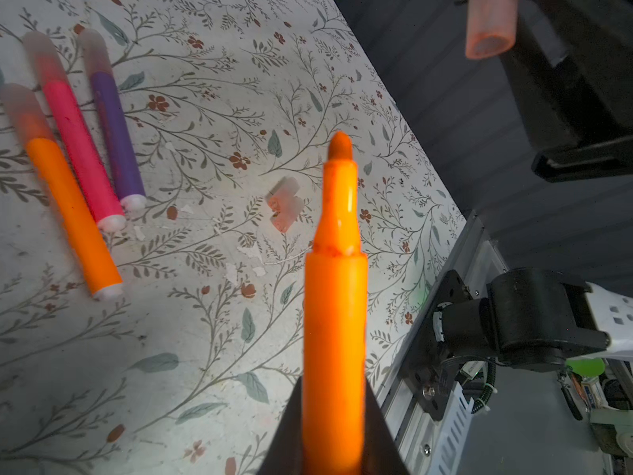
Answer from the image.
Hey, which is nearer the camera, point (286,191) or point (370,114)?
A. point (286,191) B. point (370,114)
A

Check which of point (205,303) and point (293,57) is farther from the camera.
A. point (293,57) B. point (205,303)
A

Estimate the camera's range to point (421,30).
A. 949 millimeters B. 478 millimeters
B

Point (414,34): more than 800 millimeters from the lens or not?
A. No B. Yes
A

